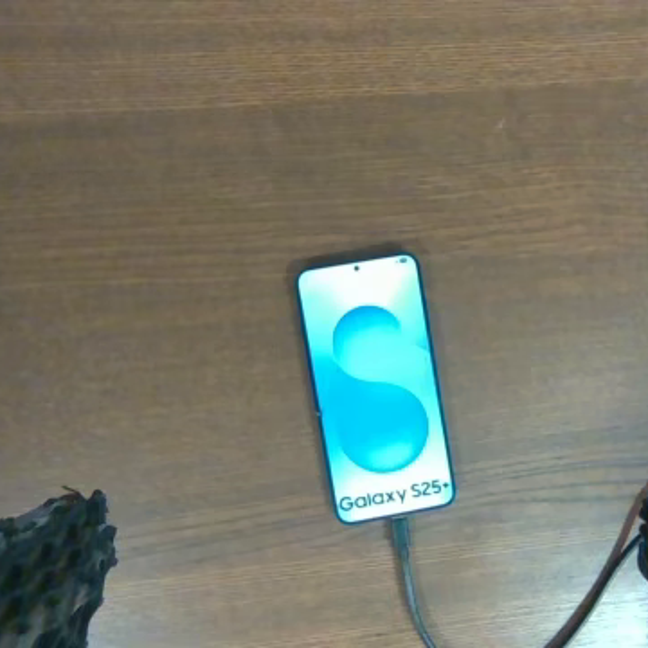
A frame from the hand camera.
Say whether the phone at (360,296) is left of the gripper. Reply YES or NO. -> YES.
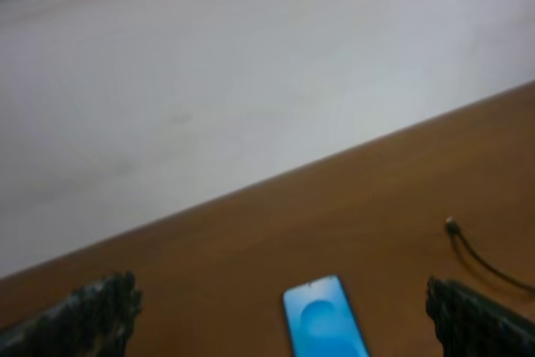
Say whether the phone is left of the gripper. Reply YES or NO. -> NO.
